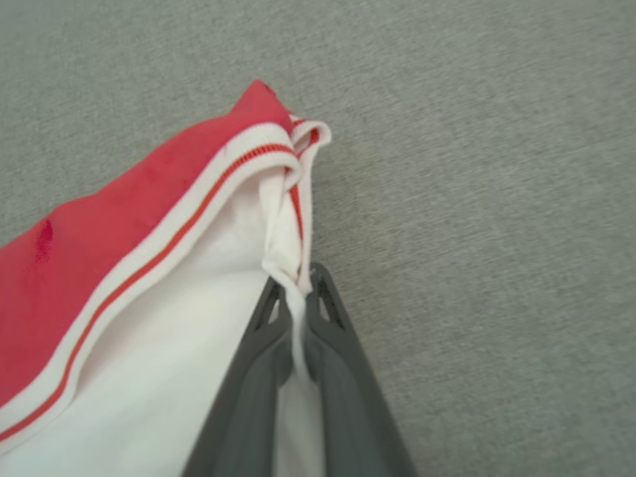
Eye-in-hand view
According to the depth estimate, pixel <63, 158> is 16.2 cm from the camera.
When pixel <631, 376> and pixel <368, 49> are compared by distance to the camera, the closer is pixel <631, 376>.
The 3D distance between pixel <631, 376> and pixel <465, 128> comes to 10.3 cm.
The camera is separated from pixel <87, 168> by 15.9 cm.
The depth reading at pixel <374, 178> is 14.8 cm.
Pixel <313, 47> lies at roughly 17.1 cm from the camera.
